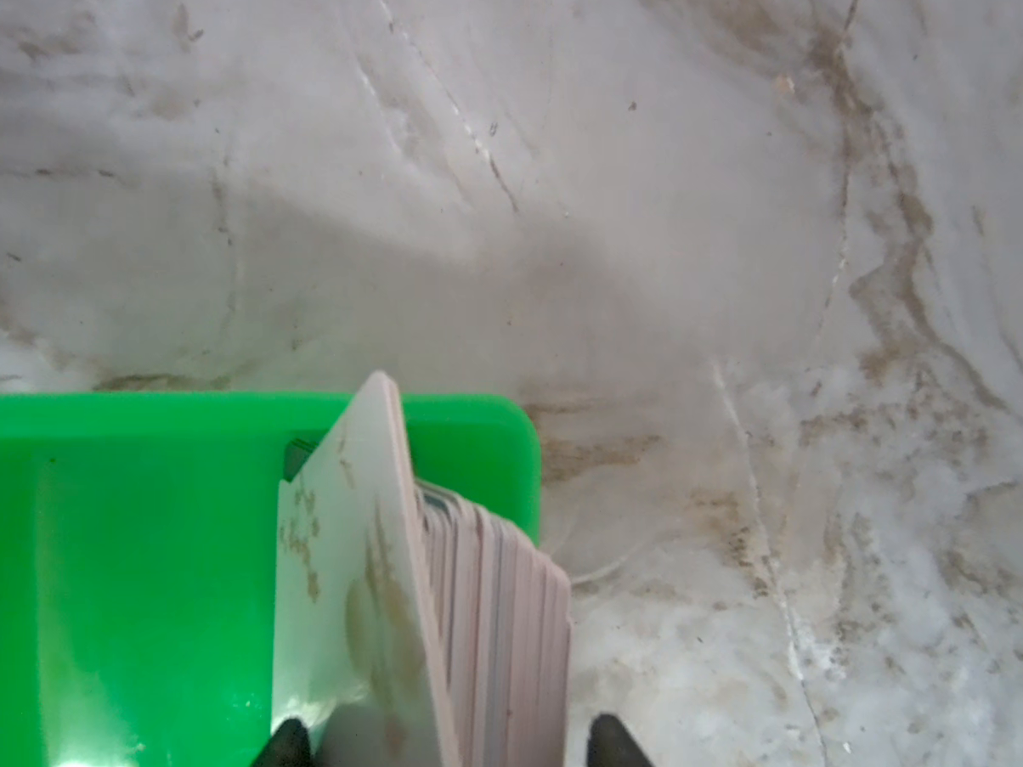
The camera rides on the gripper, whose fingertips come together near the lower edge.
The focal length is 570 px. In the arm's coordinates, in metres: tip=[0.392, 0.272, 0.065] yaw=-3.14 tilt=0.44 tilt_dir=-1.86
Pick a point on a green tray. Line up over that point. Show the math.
Green tray: pixel (60, 667)
Going straight down, the gripper lands at: (421, 633)
Offset right in the picture ≈ -0.081 m
Offset up in the picture ≈ -0.002 m
Picture right, in the arm's axes = (cos(yaw), sin(yaw)) = (cos(-3.14), sin(-3.14)) = (-1.000, -0.002)
Picture up, in the arm's axes = (-sin(yaw), cos(yaw)) = (0.002, -1.000)
Move = offset right × picture right + offset up × picture up = -0.081 × (-1.000, -0.002) + (-0.002) × (0.002, -1.000) = (0.081, 0.002) m
New position = tip + move = (0.392, 0.272) + (0.081, 0.002) = (0.473, 0.274) m
Length of the move = √(0.081² + 0.002²) = 0.081 m
Lined up already (within 0.02 m)? 0.081 ≥ 0.02, so no
